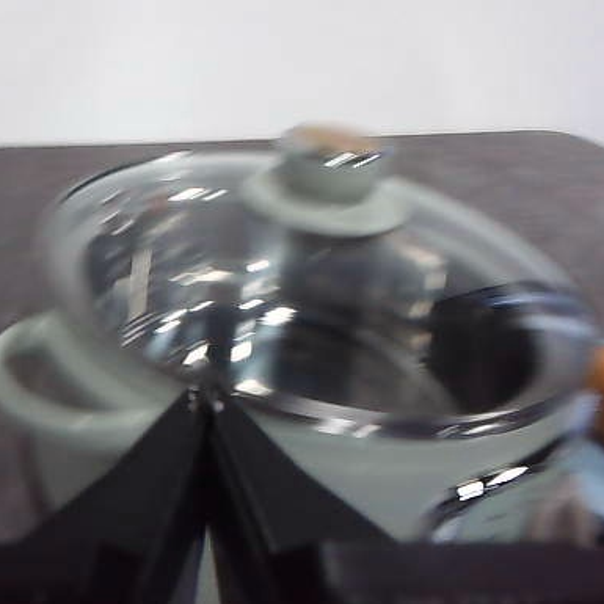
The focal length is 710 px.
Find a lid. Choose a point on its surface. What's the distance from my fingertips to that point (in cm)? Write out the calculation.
Where the fingertips would meet: at (204, 406), depth: about 13.3 cm
Lid: at (152, 250), depth: about 36.2 cm
Ahead = object depth - fingertip depth = 36.2 - 13.3 = 22.9 cm
Right of the fingertips: about -2.6 cm
Down from the fingertips: about -3.3 cm
Total distance = sqrt(ahead^2 + right^2 + down^2) = sqrt(22.9^2 + (-2.6)^2 + (-3.3)^2) = 23.3 cm
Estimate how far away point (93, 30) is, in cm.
77.3
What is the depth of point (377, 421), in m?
0.23
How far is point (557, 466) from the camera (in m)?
0.27
